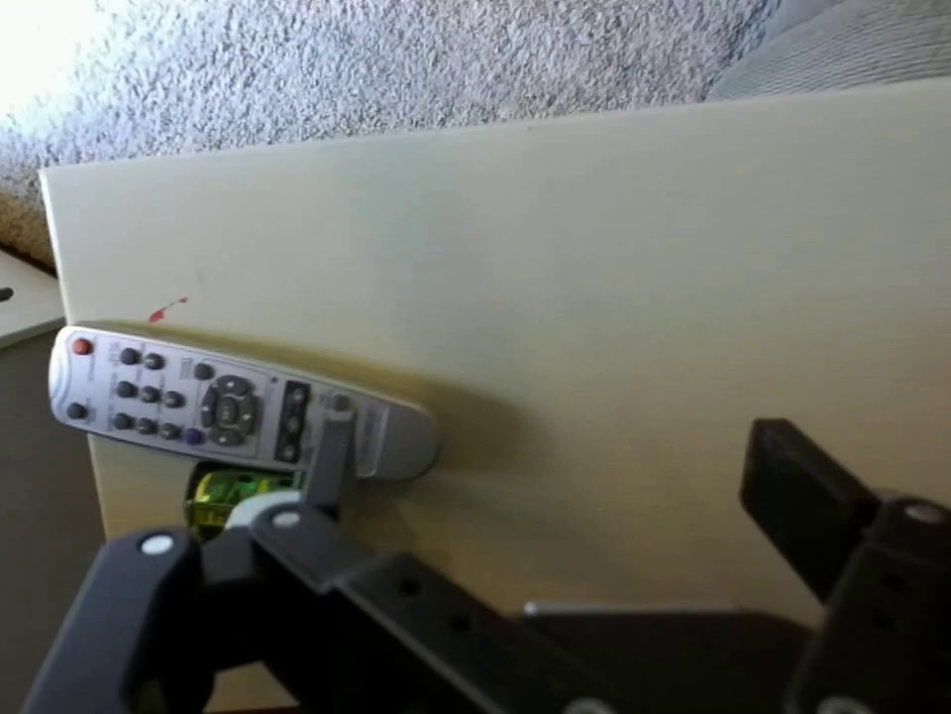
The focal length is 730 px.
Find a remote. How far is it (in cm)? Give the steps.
Location: (158, 393)
Endpoints: (51, 366), (433, 460)
Size in pixels = sqrt((433 - 51)^2 + (460 - 366)^2) = 393 px
True size ≈ 16.4 cm
Depth = focal length * true size / size in pixels = 730 * 16.4 / 393 = 30.5 cm
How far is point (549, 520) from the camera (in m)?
0.33
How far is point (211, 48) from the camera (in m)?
1.01
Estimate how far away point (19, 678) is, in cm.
39.2
